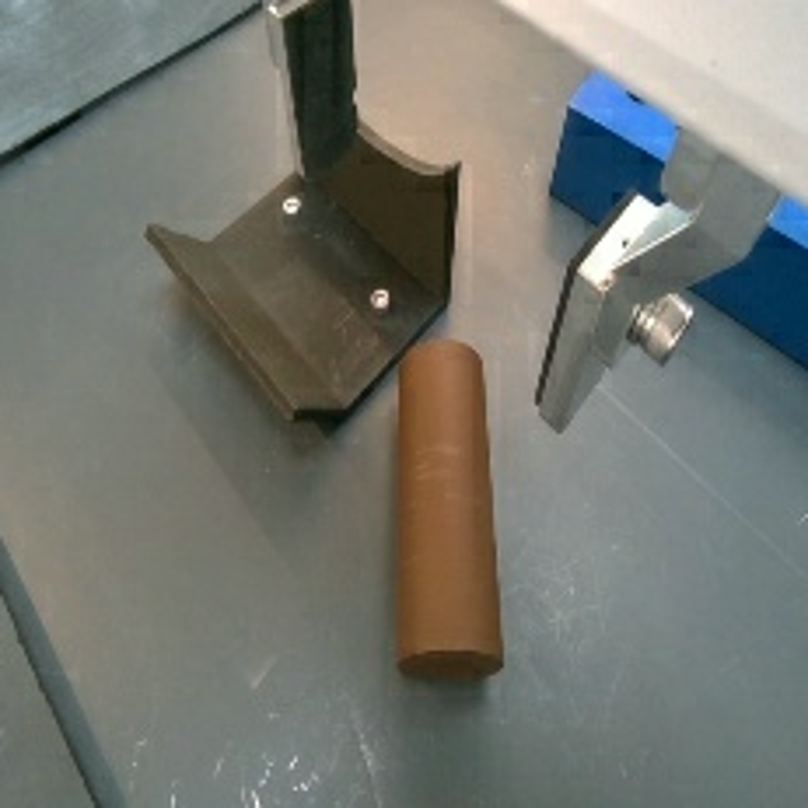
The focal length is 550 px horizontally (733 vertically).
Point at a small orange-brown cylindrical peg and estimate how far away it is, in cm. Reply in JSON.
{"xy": [449, 596], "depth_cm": 19.5}
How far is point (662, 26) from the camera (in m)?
0.063
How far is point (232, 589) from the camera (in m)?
0.235
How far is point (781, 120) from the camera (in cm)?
5.7
